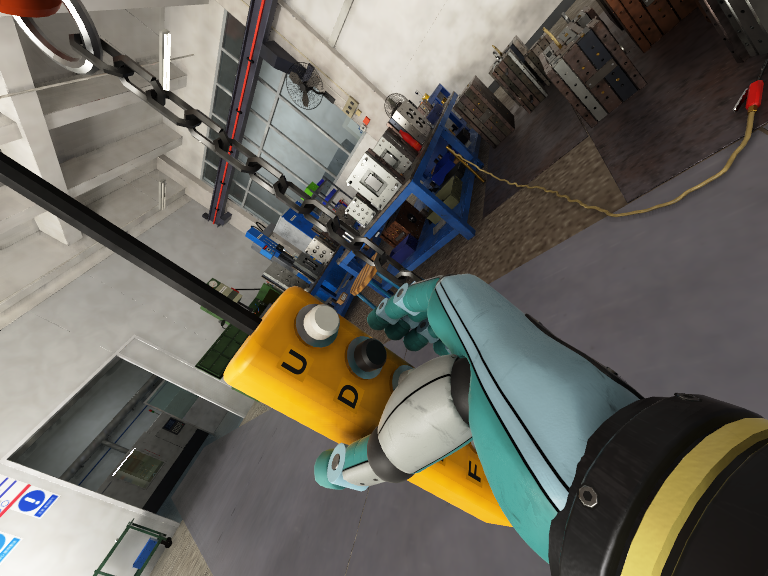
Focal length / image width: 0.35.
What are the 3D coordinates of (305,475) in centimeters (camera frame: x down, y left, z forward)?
(119.8, 50.2, 184.9)

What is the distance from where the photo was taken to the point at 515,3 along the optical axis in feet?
11.835

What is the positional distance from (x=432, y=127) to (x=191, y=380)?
6.165 metres

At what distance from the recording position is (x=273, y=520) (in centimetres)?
184.7

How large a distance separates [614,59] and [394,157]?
4.250 feet

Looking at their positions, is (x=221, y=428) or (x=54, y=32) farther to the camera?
(x=221, y=428)

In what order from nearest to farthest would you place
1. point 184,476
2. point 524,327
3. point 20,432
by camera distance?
point 524,327 < point 20,432 < point 184,476

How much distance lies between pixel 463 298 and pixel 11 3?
1.766 ft

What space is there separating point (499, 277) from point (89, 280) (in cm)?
741.4

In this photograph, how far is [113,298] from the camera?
5.585 m

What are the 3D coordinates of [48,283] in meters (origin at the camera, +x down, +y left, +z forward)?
(-0.081, 6.008, 5.181)

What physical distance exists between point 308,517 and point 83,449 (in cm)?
1557.1

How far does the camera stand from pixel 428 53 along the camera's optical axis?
13.739 ft

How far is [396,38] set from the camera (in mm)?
4172

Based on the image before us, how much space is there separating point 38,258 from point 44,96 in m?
2.852

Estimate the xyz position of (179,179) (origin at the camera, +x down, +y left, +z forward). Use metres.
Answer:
(-2.654, 5.001, 7.076)

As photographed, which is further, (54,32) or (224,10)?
(224,10)

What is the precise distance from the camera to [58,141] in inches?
180.54

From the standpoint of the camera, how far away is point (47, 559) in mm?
3901

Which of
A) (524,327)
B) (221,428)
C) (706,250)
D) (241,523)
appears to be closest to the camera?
(524,327)

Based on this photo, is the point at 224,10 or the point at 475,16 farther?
the point at 224,10

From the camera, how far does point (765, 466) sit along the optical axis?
42 mm

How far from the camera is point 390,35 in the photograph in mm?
4167
